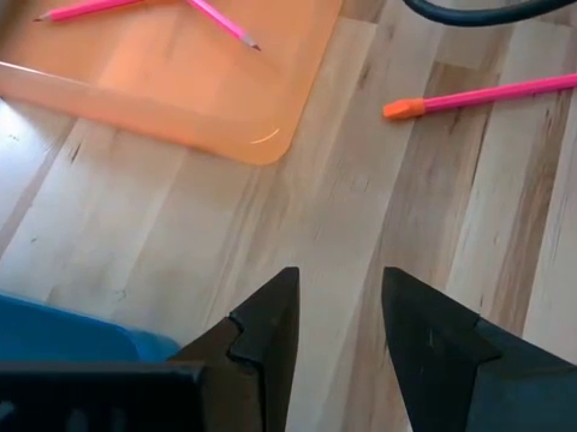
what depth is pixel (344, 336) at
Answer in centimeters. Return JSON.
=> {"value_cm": 21.1}
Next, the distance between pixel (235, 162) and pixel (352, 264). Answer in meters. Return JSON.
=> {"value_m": 0.100}
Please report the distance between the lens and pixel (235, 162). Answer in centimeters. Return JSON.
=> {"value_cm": 25.4}
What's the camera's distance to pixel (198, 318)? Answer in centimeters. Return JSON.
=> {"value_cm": 22.6}
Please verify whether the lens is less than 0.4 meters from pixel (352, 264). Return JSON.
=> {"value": true}
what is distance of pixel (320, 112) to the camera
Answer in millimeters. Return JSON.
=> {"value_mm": 255}
